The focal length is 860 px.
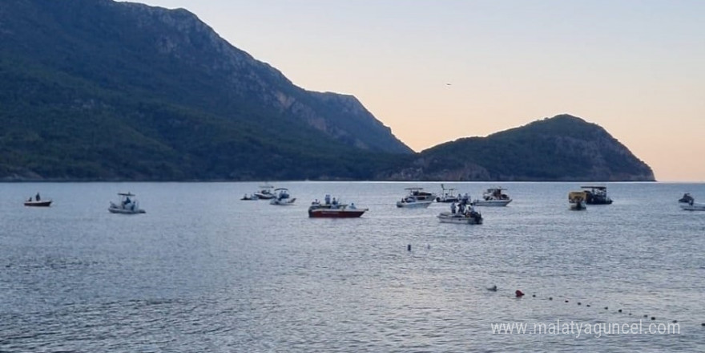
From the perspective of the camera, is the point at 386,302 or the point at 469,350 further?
the point at 386,302

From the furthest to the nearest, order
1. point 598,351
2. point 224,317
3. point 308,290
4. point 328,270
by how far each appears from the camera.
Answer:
point 328,270 → point 308,290 → point 224,317 → point 598,351

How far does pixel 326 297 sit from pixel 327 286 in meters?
4.66

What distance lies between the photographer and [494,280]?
193 ft

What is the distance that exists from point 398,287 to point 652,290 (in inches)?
631

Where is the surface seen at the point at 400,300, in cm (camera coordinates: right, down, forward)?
(280, 726, 5034)

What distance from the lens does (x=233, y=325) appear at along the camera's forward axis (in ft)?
143

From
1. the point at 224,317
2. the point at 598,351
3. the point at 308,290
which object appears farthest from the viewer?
the point at 308,290

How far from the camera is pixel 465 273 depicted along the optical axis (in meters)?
63.2

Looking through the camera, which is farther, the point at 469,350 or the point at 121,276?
the point at 121,276

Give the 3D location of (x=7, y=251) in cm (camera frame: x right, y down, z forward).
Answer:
(-3120, 678, 7762)

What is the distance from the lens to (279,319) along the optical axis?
1764 inches

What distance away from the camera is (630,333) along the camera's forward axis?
41406mm

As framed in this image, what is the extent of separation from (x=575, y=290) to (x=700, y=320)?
1094cm

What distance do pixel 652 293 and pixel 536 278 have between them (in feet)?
29.8

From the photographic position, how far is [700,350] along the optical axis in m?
38.0

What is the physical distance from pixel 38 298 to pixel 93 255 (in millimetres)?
24754

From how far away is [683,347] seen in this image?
38406 mm

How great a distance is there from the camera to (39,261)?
227 ft

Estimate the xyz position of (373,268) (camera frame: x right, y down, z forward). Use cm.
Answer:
(164, 710, 6638)

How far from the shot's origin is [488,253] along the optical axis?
77.8 m

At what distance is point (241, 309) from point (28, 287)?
15.8 metres

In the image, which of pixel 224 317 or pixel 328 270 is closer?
pixel 224 317
